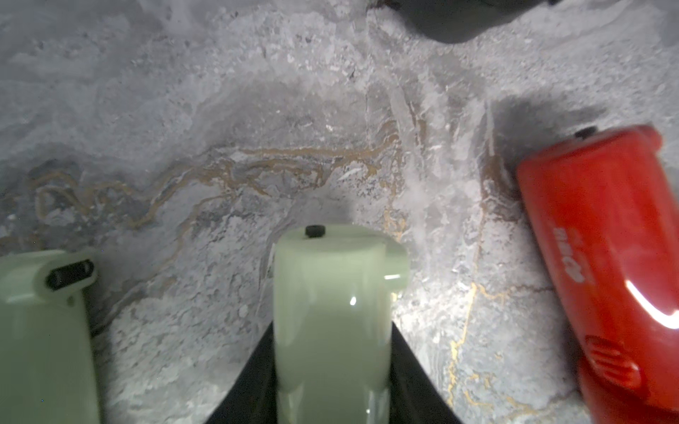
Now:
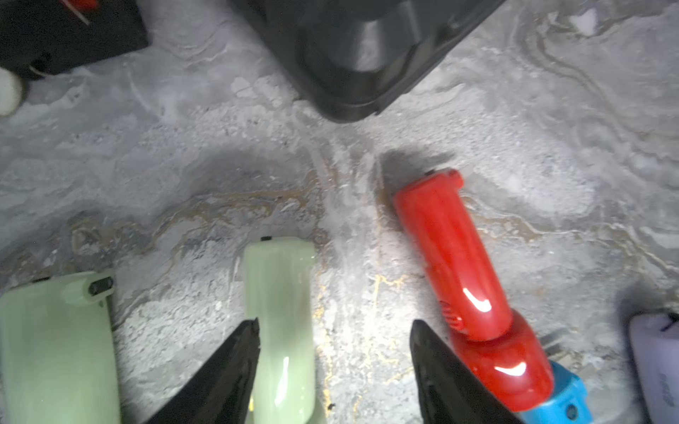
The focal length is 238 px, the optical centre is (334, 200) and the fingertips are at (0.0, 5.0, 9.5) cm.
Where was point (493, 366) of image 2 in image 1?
out of view
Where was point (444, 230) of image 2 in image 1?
[624, 224]
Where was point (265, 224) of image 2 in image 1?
[315, 197]
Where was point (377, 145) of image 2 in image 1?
[490, 87]
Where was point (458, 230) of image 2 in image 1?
[654, 226]
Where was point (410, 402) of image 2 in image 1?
out of view
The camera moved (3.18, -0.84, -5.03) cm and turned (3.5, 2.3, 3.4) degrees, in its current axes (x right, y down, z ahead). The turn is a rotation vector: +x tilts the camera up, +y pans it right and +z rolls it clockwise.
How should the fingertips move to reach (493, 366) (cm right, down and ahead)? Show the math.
Match in image 1: out of view, so can't triangulate
Depth by eye ~ 12.4 cm
Right of the camera ~ 8.3 cm
Down from the camera ~ 8.2 cm
From the fingertips = (right, down, depth) - fingertips = (8.3, 8.2, 12.4) - (0.0, 5.0, 9.5) = (8.3, 3.2, 2.9) cm
Would closing now pinch that exact spot? no
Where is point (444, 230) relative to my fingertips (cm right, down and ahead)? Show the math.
Match in image 1: (624, 224)
Lens distortion: small
Without the rotation = (624, 224) rotated by (-3.5, -2.3, -3.4) degrees = (604, 221)
Disparity in x = 604 - 444 = 160 px
Pixels from centre = 604 - 334 = 270 px
Depth = (focal length * move right - pixels from centre * move ahead) / disparity = (238 * 3.18 - 270 * (-5.03)) / 160 = (756.84 - (-1358.1)) / 160 = 2114.94 / 160 = 13.2 cm
Right of the camera ~ 6.1 cm
Down from the camera ~ 1.5 cm
From the fingertips = (right, down, depth) - fingertips = (6.1, 1.5, 13.2) - (0.0, 5.0, 9.5) = (6.1, -3.5, 3.7) cm
Would closing now pinch that exact spot? no
